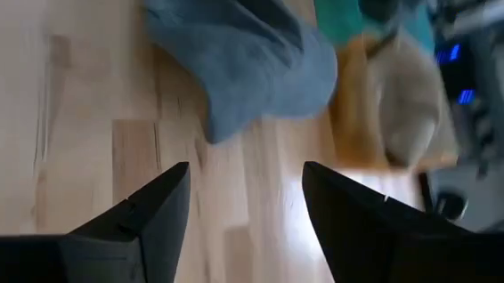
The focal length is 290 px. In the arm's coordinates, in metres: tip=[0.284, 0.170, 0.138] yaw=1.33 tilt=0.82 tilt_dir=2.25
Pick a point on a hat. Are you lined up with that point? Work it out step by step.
Hat: at (237, 43)
Spot straight below the gripper: (132, 187)
Error right in the picture: about 0.055 m
Error up in the picture: about 0.113 m
Picture right, in the arm's axes = (cos(yaw), sin(yaw)) = (cos(1.33), sin(1.33)) = (0.238, 0.971)
Picture up, in the arm's axes = (-sin(yaw), cos(yaw)) = (-0.971, 0.238)
Move = error right * picture right + error up * picture up = 0.055 * (0.238, 0.971) + 0.113 * (-0.971, 0.238) = (-0.097, 0.080) m
New position = tip + move = (0.284, 0.170) + (-0.097, 0.080) = (0.187, 0.250) m
Distance to move = sqrt((-0.097)^2 + 0.080^2) = 0.126 m
Lined up (within 0.02 m)? 0.126 >= 0.02, so no
